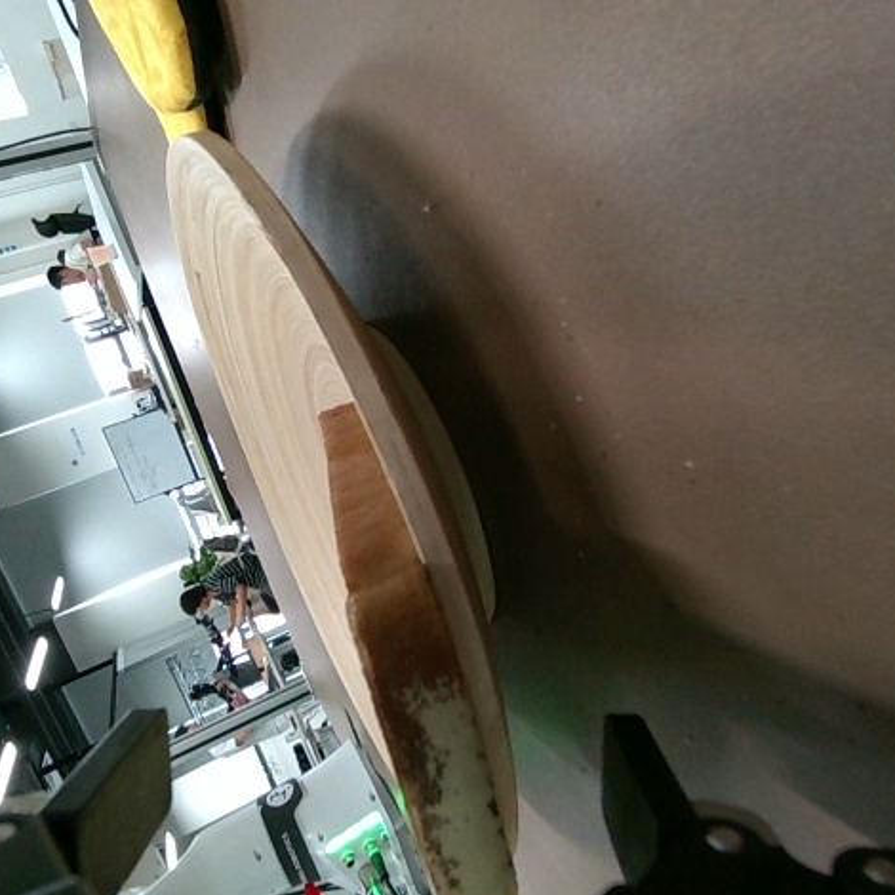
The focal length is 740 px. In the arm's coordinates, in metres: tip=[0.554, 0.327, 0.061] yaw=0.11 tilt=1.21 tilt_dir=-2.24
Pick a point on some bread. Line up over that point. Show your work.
Bread: pixel (410, 724)
Where the gripper would land: (616, 608)
Error right in the image ~ 0.008 m (as if seen from straight overhead; perspective puts the point's pixel left of the landing spot)
Error up in the image ~ 0.017 m (as if seen from straight overhead; perspective puts the point's pixel below the landing spot)
Image right, in the arm's axes = (cos(yaw), sin(yaw)) = (cos(0.11), sin(0.11)) = (0.994, 0.110)
Image up, in the arm's axes = (-sin(yaw), cos(yaw)) = (-0.110, 0.994)
Move = error right * image right + error up * image up = 0.008 * (0.994, 0.110) + 0.017 * (-0.110, 0.994) = (0.006, 0.018) m
New position = tip + move = (0.554, 0.327) + (0.006, 0.018) = (0.560, 0.345) m
Length of the move = sqrt(0.006**2 + 0.018**2) = 0.019 m
Lined up already (within 0.02 m)? 0.019 < 0.02, so yes
